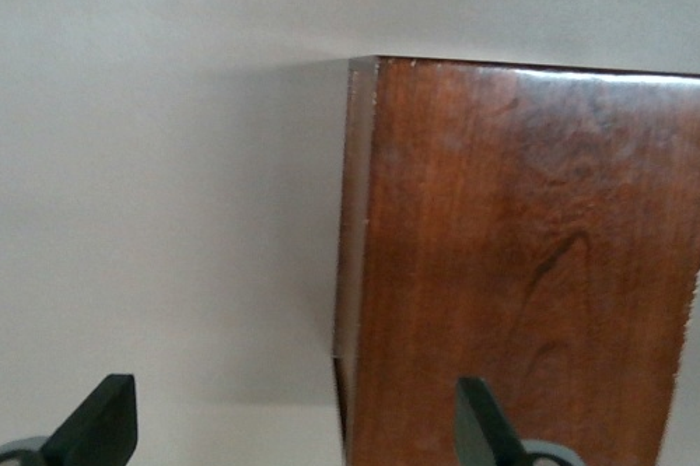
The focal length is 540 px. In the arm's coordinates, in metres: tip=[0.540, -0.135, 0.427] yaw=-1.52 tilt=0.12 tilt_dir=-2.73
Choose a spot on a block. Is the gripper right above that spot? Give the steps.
Block: pixel (528, 203)
Where the gripper would land: (302, 176)
Offset right in the picture ≈ 0.162 m
Offset up in the picture ≈ 0.011 m, ignoring height (the point only appears below the landing spot because of the viewpoint)
Picture right, in the arm's axes = (cos(yaw), sin(yaw)) = (cos(-1.52), sin(-1.52)) = (0.051, -0.999)
Picture up, in the arm's axes = (-sin(yaw), cos(yaw)) = (0.999, 0.051)
Move = offset right · picture right + offset up · picture up = 0.162 · (0.051, -0.999) + 0.011 · (0.999, 0.051) = (0.019, -0.161) m
Goal = tip + move = (0.540, -0.135) + (0.019, -0.161) = (0.559, -0.296) m
Length of the move = √(0.019² + (-0.161)²) = 0.162 m
Lined up (within 0.02 m)? 0.162 ≥ 0.02, so no
